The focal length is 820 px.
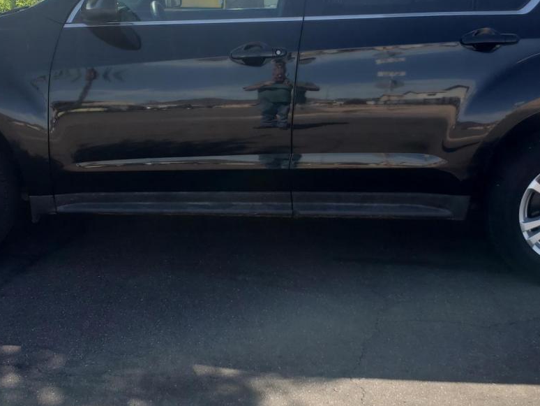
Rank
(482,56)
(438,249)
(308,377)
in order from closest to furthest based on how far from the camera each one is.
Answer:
1. (308,377)
2. (482,56)
3. (438,249)

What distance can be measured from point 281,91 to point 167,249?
134cm

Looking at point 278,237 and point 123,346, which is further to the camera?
point 278,237

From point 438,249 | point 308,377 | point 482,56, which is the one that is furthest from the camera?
point 438,249

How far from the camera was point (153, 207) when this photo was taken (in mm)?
4449

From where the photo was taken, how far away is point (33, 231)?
17.4 ft

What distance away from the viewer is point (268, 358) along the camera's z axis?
3.72 meters

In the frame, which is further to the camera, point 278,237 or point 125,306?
point 278,237

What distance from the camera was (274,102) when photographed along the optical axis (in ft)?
14.0

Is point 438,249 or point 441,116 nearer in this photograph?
point 441,116

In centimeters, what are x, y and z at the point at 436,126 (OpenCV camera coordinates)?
(87, -40, 427)

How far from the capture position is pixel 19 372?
3573mm

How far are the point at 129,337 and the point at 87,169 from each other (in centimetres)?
100

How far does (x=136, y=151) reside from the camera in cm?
436

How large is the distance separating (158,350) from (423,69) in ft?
6.34

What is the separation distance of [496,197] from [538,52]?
2.57ft

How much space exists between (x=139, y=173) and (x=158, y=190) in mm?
139

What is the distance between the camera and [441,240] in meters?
5.25

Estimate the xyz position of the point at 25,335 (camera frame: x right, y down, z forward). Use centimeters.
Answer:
(-115, 62, 391)

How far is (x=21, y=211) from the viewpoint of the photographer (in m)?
4.70

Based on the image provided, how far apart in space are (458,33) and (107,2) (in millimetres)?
1826

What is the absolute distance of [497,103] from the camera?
13.8ft

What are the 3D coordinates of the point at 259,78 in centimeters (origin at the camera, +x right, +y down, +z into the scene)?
(-6, -65, 423)
